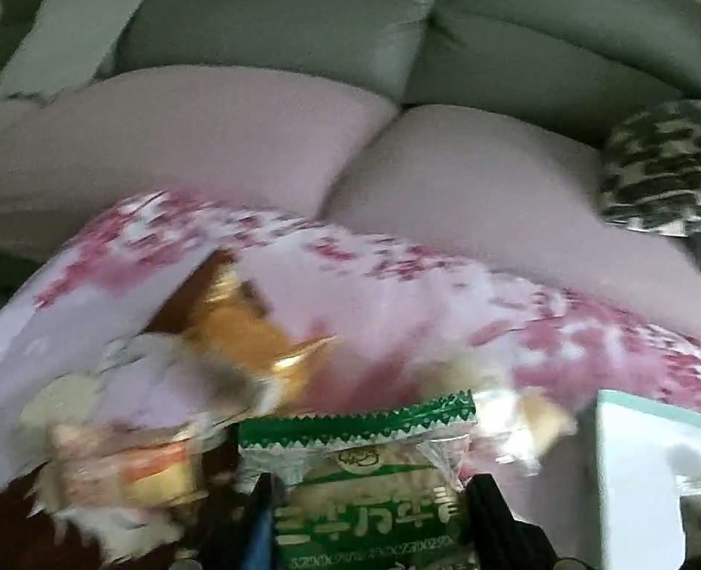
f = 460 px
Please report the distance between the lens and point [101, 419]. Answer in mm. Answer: 254 millimetres
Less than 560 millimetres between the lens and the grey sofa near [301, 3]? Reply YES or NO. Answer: NO
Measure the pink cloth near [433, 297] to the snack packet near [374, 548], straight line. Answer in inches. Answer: 12.3 inches
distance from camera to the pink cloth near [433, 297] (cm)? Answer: 39.1 centimetres
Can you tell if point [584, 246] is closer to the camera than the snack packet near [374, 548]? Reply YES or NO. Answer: NO
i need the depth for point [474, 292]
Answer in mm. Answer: 404 millimetres
